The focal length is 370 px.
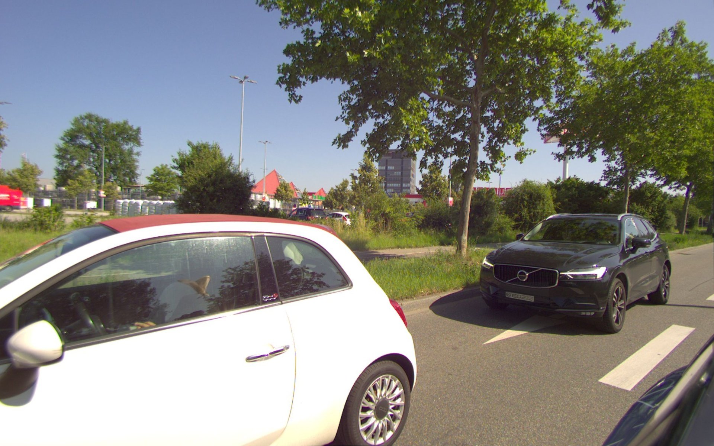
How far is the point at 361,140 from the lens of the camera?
11081 millimetres

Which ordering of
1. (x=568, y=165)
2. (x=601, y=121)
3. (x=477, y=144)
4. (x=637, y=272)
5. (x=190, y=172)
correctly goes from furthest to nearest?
(x=568, y=165) → (x=601, y=121) → (x=190, y=172) → (x=477, y=144) → (x=637, y=272)

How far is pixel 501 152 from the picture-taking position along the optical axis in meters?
12.1

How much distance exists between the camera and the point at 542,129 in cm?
2113

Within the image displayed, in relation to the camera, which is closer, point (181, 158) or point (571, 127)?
point (571, 127)

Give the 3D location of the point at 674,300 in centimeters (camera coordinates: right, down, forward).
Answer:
(613, 149, 702)

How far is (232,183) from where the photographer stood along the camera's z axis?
14073 millimetres

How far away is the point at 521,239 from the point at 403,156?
6032 millimetres

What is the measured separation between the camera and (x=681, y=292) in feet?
25.3

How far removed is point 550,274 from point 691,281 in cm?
708

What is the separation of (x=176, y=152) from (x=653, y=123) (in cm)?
3373

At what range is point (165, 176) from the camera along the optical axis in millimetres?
55232

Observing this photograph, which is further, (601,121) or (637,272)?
(601,121)

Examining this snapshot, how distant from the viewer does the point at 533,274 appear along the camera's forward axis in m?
5.37

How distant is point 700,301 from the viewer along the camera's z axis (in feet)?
22.5

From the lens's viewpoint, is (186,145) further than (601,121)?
Yes

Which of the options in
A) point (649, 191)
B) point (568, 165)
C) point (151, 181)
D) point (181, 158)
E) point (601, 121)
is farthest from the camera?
point (568, 165)

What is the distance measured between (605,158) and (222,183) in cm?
2064

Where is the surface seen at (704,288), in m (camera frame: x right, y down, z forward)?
(7.88, 1.51, 8.25)

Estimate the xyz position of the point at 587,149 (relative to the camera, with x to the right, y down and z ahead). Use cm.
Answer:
(1362, -385, 2142)

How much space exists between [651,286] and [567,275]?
7.87ft

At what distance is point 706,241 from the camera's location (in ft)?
77.5

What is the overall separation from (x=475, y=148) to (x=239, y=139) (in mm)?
26699
